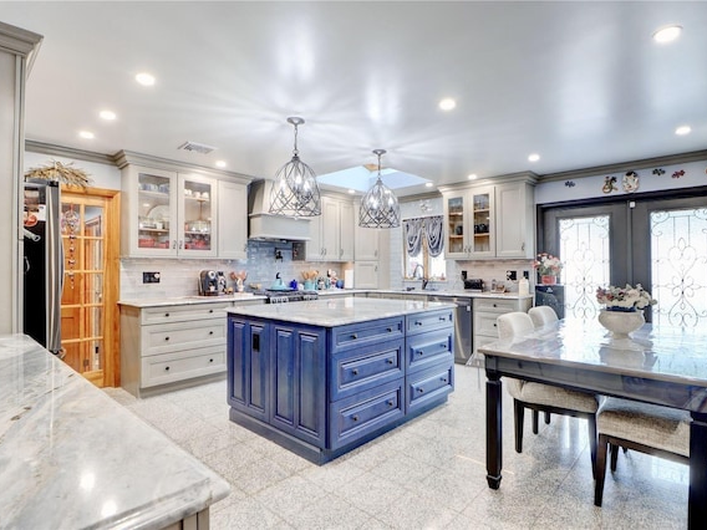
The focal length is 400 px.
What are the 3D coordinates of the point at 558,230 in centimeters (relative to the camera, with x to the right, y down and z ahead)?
(262, -44, 506)

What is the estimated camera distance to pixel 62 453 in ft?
2.45

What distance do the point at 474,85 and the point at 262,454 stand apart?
2842 millimetres

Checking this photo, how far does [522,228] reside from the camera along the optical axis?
497cm

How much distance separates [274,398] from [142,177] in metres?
2.87

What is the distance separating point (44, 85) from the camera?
2660mm

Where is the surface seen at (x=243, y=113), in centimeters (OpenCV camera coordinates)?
(-84, -116, 311)

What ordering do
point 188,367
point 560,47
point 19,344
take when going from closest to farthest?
point 19,344 → point 560,47 → point 188,367

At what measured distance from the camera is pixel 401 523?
6.40 feet

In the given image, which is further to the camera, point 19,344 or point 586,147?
point 586,147

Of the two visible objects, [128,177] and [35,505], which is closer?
[35,505]

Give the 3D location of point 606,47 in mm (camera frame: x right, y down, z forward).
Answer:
(1383, -1184, 2151)

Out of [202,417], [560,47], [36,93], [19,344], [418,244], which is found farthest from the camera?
[418,244]

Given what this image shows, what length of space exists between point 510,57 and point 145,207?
377 centimetres

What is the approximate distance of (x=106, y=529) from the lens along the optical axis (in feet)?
1.80

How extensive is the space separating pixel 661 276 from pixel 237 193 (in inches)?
197

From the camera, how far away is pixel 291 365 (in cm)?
274

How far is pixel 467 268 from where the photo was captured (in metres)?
5.78

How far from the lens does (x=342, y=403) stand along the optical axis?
8.61ft

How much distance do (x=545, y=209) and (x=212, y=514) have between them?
4.87 metres

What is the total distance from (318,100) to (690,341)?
289 cm

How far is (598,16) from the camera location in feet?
6.22

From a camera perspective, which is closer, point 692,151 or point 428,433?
point 428,433
